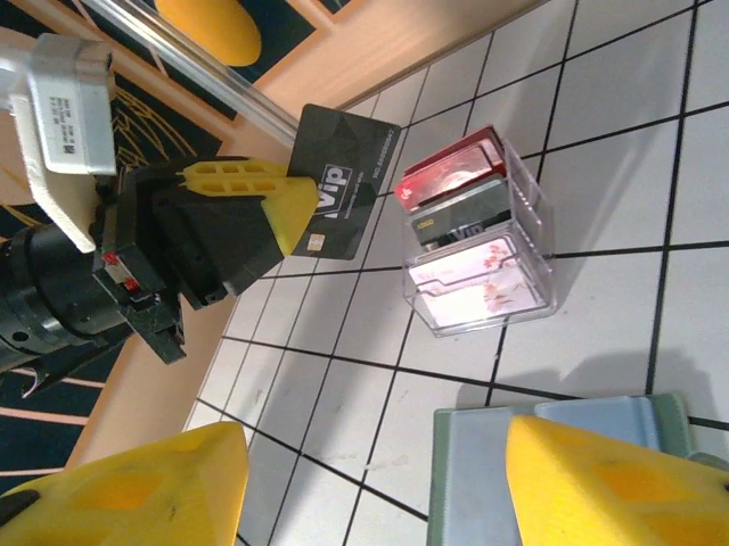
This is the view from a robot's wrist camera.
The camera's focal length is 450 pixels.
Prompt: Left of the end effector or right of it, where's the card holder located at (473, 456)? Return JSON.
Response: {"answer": "right"}

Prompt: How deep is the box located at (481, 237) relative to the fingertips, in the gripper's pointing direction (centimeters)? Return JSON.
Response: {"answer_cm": 22.6}

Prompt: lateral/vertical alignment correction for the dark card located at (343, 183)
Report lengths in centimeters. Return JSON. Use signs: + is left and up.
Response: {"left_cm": 1.4, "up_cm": 1.1}

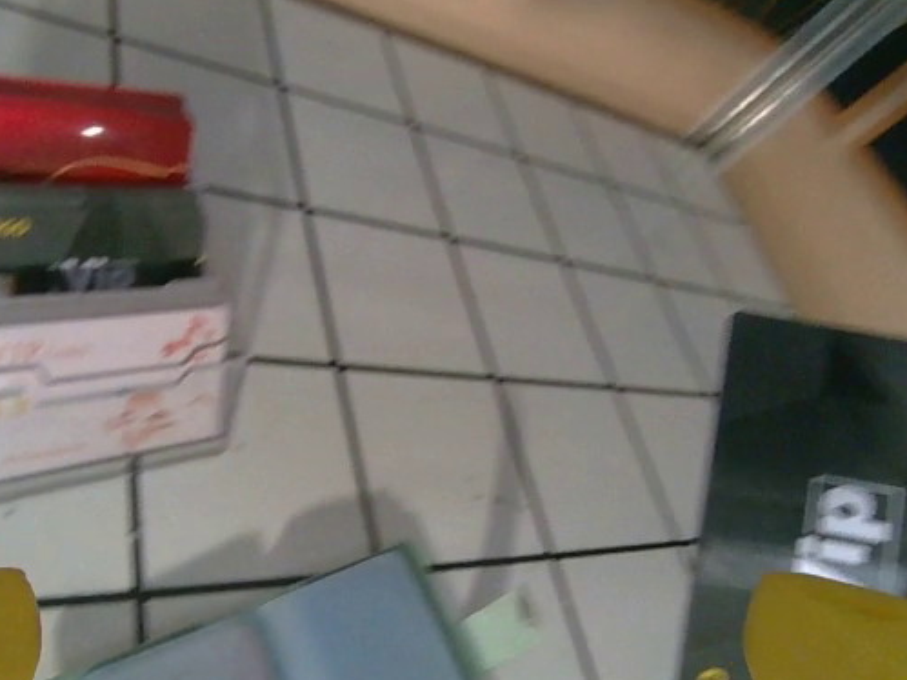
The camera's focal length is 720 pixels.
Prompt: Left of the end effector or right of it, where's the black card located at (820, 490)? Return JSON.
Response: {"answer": "right"}

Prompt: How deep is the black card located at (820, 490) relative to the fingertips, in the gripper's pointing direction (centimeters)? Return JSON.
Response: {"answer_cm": 3.6}

